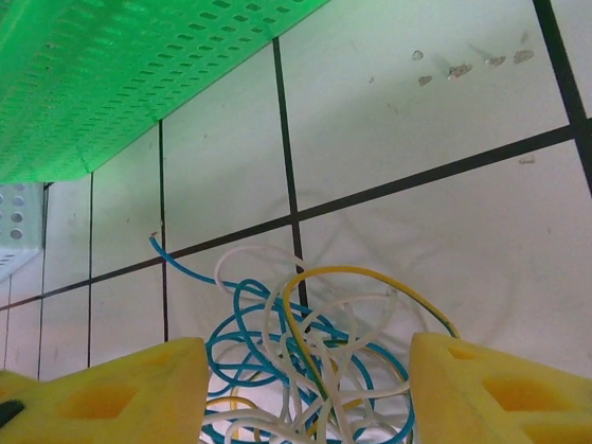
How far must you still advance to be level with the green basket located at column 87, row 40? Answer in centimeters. Close to 7.8 centimeters.
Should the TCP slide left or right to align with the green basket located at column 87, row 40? I'd say left.
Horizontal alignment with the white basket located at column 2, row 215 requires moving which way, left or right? Left!
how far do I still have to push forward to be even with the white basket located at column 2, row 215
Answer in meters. 0.239 meters or so.
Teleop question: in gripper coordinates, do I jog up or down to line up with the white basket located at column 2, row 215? You'd move down.
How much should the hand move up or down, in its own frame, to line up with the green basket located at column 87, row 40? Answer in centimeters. Move the gripper 5.9 centimeters up.
